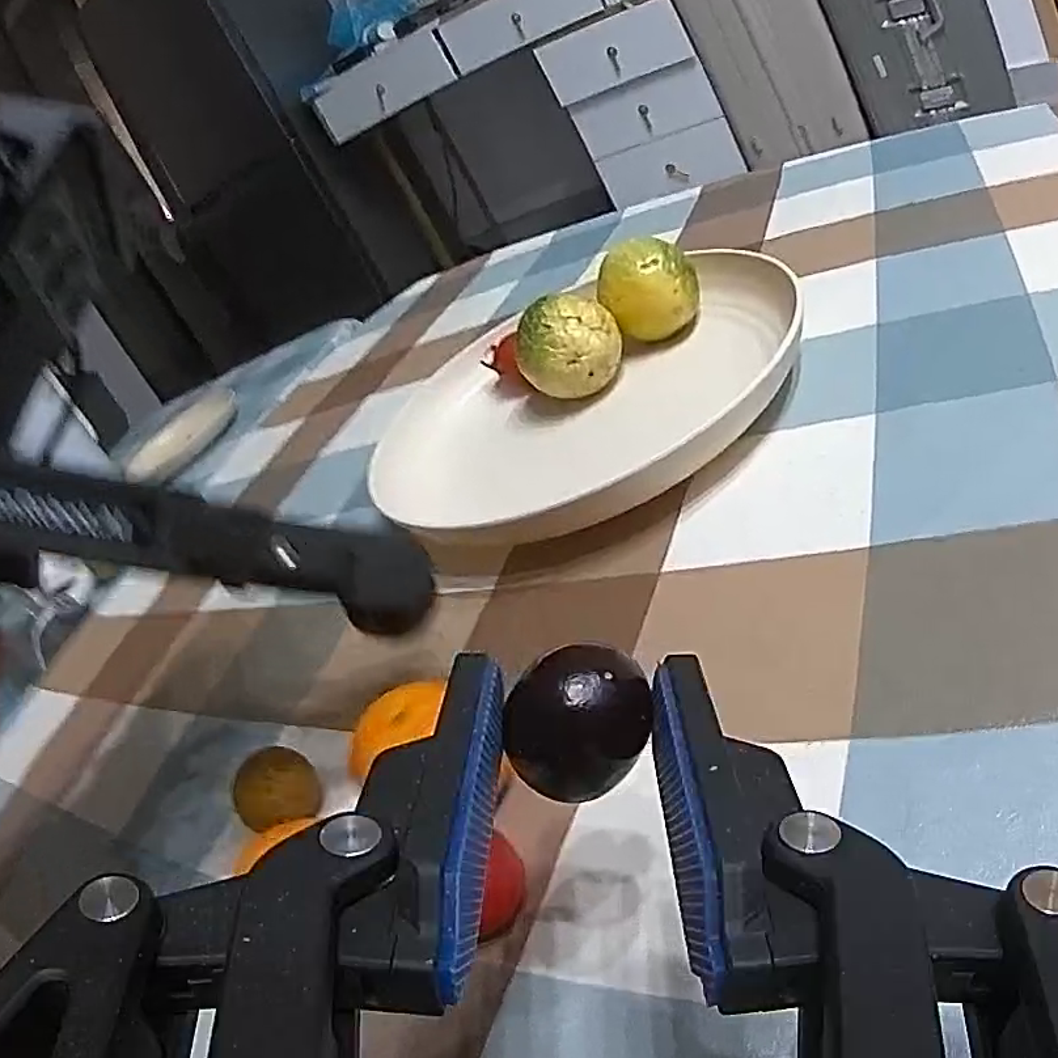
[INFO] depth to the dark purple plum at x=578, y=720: 0.12 meters
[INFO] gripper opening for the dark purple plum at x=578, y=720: 0.02 meters
